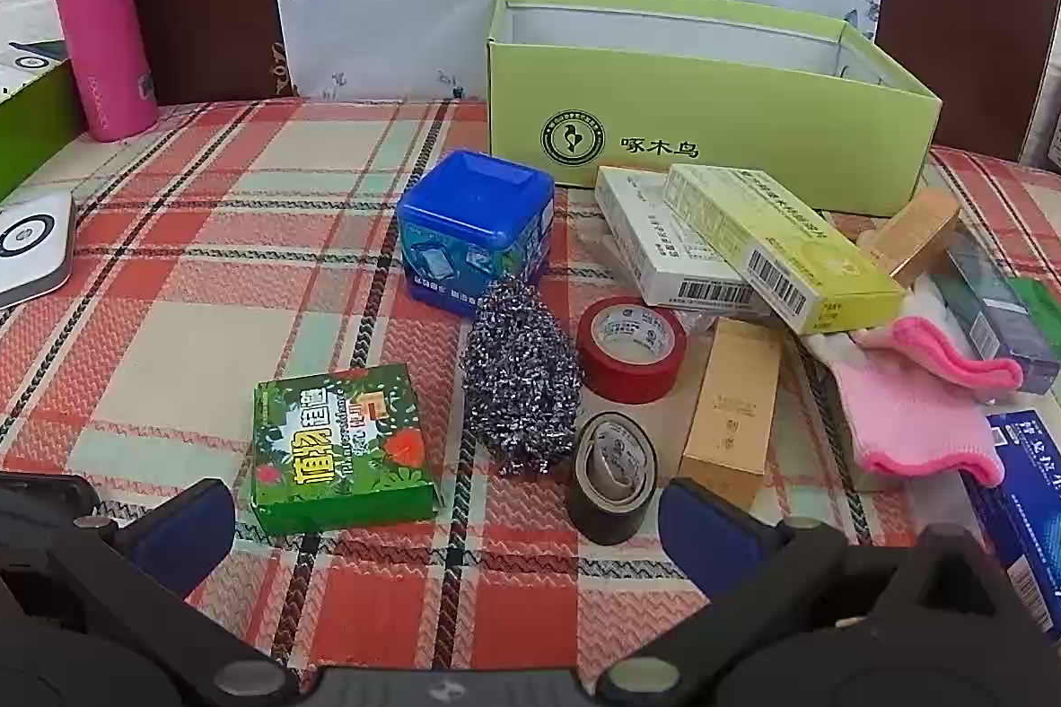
In a list sorted by decreasing x-coordinate, would an object exactly at the image centre come after or before the small green floral carton @ (337, 440)?
=> Before
Is the small green floral carton @ (337, 440) more or less of a hazard to an arm working on the left side of the view than to one on the right?
=> More
